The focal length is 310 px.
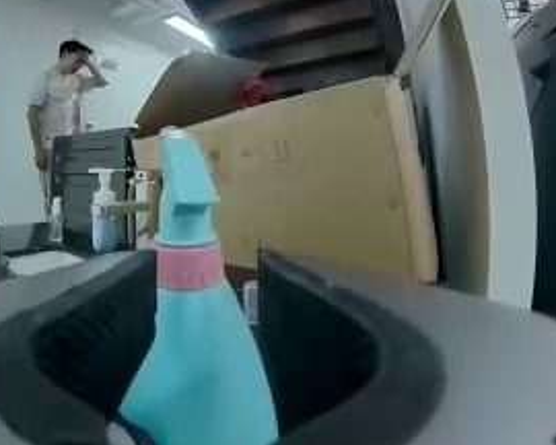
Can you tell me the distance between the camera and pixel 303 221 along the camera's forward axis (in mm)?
486

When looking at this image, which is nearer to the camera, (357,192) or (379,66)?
(357,192)

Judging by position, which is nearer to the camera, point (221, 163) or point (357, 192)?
point (357, 192)

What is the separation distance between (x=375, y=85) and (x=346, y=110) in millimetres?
50

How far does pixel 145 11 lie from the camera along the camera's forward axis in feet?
7.782

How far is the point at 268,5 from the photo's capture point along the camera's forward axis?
1688 millimetres

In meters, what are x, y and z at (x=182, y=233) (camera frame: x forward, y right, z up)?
(0.124, -0.038, -0.006)

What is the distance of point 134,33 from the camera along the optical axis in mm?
2628

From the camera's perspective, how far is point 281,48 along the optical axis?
6.978 feet

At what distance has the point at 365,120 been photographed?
40.0cm

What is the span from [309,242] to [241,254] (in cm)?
12.5

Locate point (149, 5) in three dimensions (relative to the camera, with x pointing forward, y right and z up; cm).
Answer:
(217.2, -113.3, 193.4)

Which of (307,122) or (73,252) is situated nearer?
(307,122)

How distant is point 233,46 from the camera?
2057mm

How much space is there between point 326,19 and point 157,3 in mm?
1652

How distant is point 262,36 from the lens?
1959 millimetres

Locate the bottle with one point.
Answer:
(194, 427)

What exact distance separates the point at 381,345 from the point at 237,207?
1.509 feet
